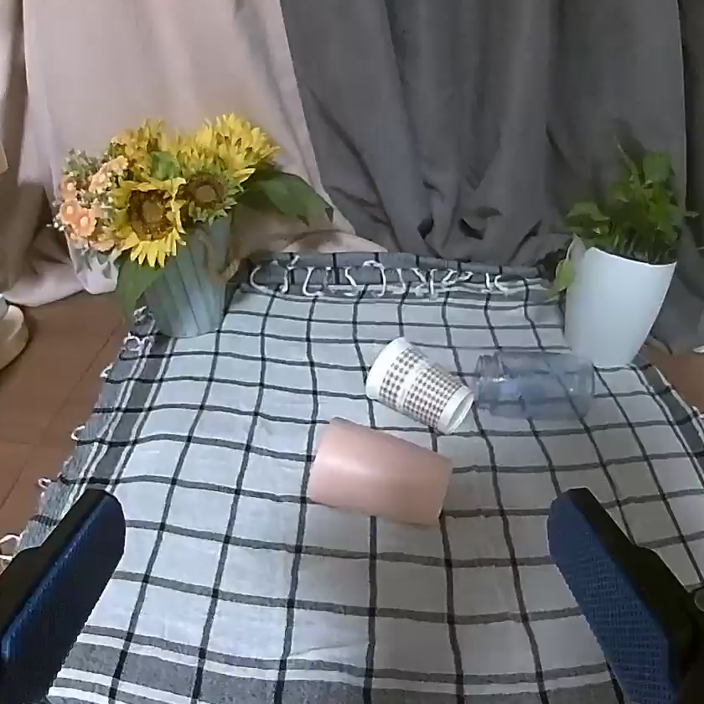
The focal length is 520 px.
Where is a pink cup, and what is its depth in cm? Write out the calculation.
Pixel: (367, 472)
Opposite edges: (316, 457), (445, 493)
Size in the image = √((445 - 316)² + (493 - 457)²) = 134 px
Physical size ≈ 10.5 cm
Depth = focal length · physical size / size in the image = 520 · 10.5 / 134 = 40.7 cm
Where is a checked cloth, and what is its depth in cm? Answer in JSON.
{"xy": [260, 627], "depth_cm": 33.2}
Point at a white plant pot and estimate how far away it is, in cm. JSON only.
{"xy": [614, 297], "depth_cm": 54.7}
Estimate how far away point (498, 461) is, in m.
0.473
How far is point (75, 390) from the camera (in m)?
0.570
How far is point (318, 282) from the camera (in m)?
0.755
